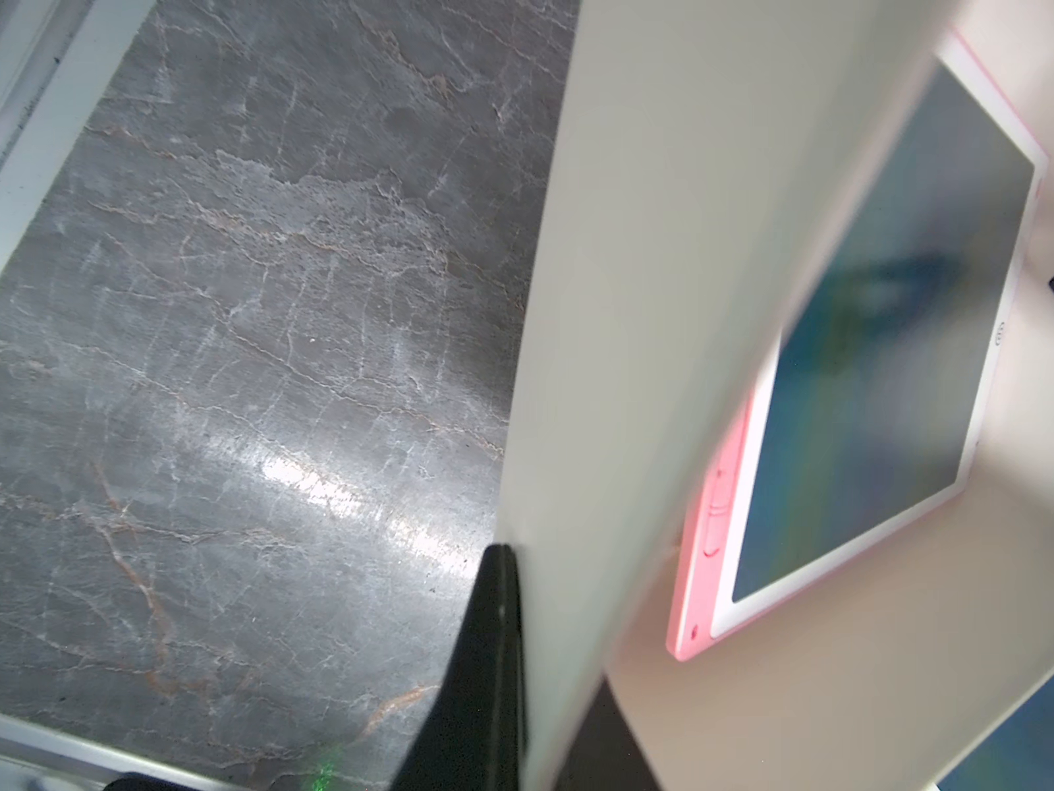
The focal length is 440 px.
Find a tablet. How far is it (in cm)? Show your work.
Pixel: (847, 446)
Endpoints: (760, 614), (1024, 126)
Apparent span = sqrt((1024 - 760)**2 + (614 - 126)**2) = 555 px
Actual span ~ 20.3 cm
Distance = focal length * actual span / apparent span = 440 * 20.3 / 555 = 16.1 cm
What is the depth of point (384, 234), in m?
0.206
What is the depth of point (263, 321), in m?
0.197
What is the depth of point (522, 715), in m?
0.067
